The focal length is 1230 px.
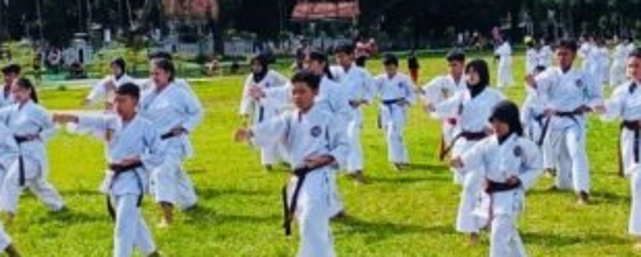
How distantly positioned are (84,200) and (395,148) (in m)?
4.23

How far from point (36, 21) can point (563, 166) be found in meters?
47.3

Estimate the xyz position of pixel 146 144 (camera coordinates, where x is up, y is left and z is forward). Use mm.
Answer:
(-122, 1413, 10305)

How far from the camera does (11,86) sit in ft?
46.1

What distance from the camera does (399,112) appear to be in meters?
16.4

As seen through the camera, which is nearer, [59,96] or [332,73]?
[332,73]

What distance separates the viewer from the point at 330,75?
51.5ft

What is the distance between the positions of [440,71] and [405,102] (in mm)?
24552

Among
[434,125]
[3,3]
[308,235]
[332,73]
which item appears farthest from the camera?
[3,3]

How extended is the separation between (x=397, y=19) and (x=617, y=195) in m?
51.7

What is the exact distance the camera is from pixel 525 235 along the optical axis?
438 inches

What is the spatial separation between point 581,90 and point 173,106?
14.0ft

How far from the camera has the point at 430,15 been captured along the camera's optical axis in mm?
64035

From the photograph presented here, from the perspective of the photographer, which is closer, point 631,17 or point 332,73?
point 332,73

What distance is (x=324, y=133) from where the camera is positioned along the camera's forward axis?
9.77m

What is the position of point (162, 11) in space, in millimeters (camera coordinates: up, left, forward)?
(5627, 7493, 59905)

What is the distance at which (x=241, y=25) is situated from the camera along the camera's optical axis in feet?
197

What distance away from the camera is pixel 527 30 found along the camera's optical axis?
74959 mm

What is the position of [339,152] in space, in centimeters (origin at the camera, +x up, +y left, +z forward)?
(-19, -15, 996)

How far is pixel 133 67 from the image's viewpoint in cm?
4244

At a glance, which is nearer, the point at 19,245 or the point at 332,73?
the point at 19,245

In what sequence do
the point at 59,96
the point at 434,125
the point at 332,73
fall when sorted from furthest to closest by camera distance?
the point at 59,96 > the point at 434,125 > the point at 332,73

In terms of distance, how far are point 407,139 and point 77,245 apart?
29.3ft
